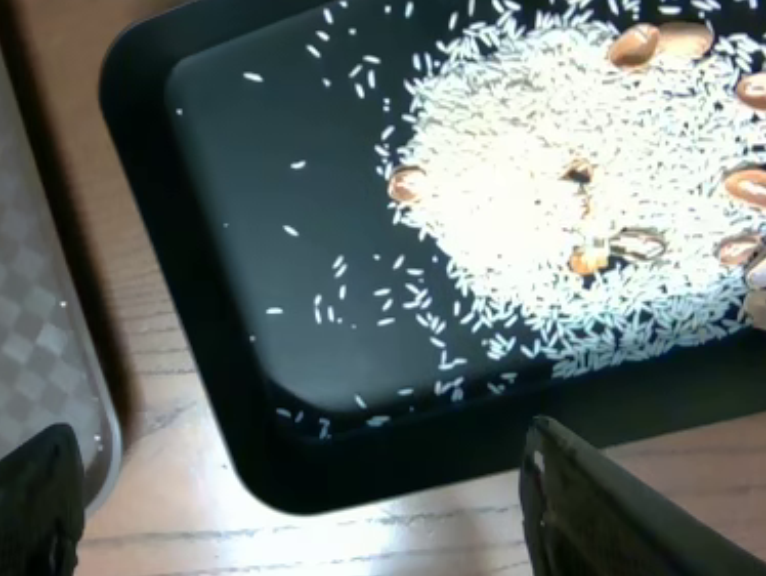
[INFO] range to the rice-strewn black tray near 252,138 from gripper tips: 18.3 cm.
